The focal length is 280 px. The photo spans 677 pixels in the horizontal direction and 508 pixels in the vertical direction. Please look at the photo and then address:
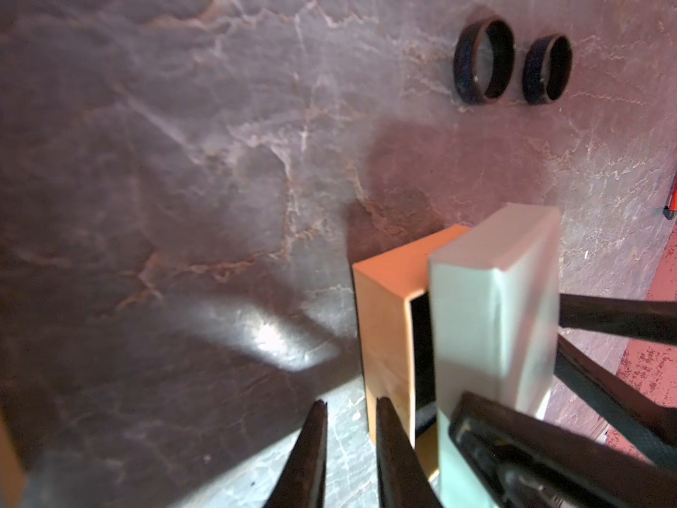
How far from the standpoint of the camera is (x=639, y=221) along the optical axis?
25.0 centimetres

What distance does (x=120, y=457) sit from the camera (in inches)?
2.77

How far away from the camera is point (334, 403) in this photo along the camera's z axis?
10.4 cm

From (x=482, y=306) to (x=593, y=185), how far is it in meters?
0.183

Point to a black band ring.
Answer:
(483, 62)

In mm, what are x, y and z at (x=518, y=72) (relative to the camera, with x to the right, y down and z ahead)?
(70, -66, 107)

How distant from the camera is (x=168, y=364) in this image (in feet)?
0.230

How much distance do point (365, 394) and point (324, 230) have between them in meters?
0.066

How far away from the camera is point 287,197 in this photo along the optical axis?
0.241 ft

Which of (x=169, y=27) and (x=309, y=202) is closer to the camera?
(x=169, y=27)

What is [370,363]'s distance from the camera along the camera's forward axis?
9.8cm

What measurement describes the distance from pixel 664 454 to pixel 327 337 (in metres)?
0.117

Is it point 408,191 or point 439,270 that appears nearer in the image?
point 439,270

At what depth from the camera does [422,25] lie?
80mm

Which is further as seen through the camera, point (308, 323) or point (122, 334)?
point (308, 323)

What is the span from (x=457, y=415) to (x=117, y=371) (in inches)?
3.09

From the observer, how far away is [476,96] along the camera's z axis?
0.091 metres

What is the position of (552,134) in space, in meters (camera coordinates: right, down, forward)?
(0.104, -0.054, 0.132)
